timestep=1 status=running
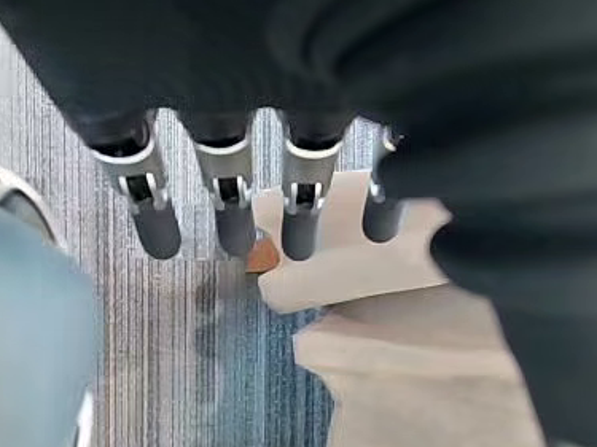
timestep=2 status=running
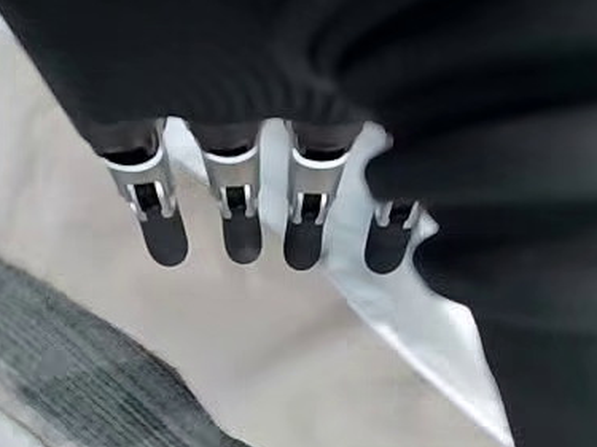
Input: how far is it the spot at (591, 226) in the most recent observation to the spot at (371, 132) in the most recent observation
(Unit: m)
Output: Around 0.126m, point to point.
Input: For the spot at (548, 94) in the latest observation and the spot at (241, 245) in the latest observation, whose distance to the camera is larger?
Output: The farther one is the spot at (241, 245) in the latest observation.
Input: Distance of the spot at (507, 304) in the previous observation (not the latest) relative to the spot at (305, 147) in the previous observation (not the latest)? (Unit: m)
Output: Best guess: 0.085m.
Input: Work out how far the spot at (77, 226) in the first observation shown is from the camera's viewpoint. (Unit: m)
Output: Its depth is about 0.563m.
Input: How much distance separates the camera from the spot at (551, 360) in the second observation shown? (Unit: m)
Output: The camera is 0.066m from the spot at (551, 360) in the second observation shown.
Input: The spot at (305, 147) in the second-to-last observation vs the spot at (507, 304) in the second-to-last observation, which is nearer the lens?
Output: The spot at (507, 304) in the second-to-last observation is in front.
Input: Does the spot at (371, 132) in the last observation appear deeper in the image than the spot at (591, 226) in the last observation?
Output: yes
